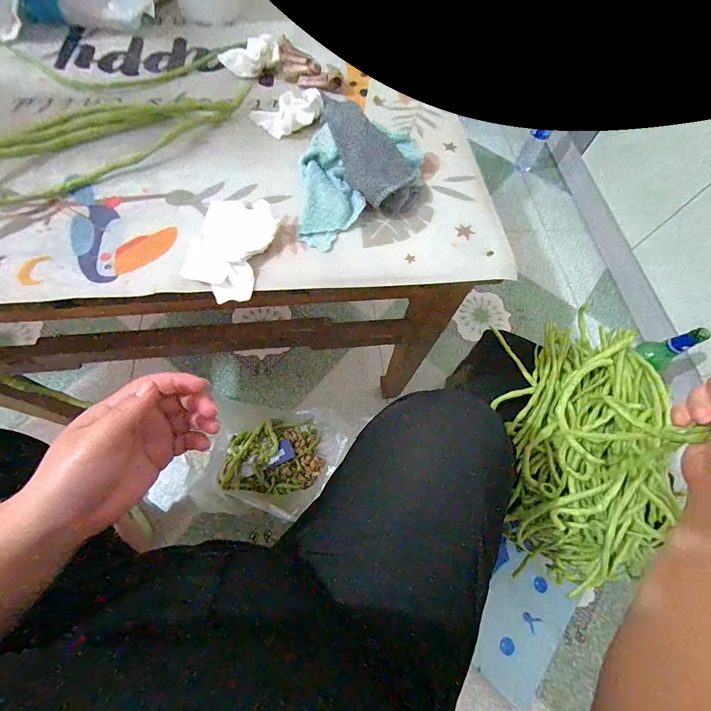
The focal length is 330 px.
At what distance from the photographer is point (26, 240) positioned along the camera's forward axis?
30.4cm

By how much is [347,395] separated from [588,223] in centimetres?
102.6

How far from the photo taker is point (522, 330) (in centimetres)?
93.8

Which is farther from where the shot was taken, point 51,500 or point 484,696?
point 484,696

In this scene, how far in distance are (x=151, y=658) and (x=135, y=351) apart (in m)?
0.34

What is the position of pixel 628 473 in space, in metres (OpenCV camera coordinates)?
(0.376, 0.162, 0.459)

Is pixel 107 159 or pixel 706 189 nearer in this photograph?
pixel 107 159

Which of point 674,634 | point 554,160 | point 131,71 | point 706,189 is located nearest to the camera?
point 674,634

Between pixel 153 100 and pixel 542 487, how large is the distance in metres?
0.73

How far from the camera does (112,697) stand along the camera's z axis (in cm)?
23.5

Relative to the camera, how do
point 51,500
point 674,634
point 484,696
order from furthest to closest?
point 484,696 → point 674,634 → point 51,500

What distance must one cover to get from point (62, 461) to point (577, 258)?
1.30 meters

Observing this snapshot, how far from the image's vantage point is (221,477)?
68.0 cm

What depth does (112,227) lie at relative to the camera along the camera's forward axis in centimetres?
32.1

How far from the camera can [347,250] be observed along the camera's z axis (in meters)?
0.33

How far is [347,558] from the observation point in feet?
1.20

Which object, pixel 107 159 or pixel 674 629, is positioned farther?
pixel 107 159

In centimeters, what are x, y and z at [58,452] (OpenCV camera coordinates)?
(-18.8, 6.1, 21.1)

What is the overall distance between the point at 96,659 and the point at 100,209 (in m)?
0.38

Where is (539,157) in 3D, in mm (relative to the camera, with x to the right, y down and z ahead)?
(676, -726, 1224)

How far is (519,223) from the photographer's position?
1.14m

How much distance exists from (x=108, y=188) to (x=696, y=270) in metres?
1.17

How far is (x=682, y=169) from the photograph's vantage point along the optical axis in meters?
0.82
